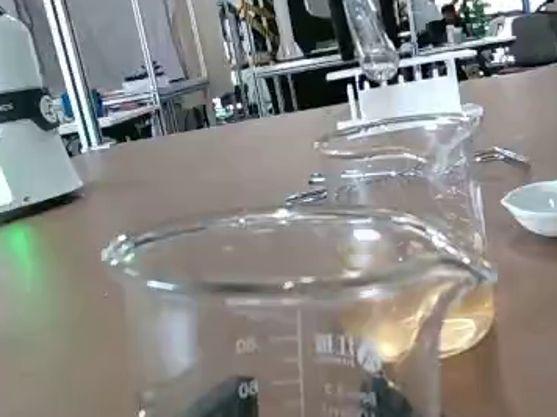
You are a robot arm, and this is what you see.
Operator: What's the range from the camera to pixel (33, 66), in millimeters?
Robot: About 797 millimeters from the camera.
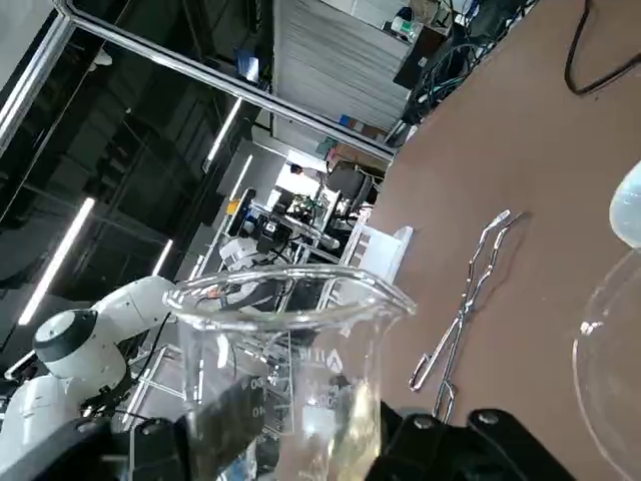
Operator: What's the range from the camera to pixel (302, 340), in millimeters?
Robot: About 110 millimeters from the camera.
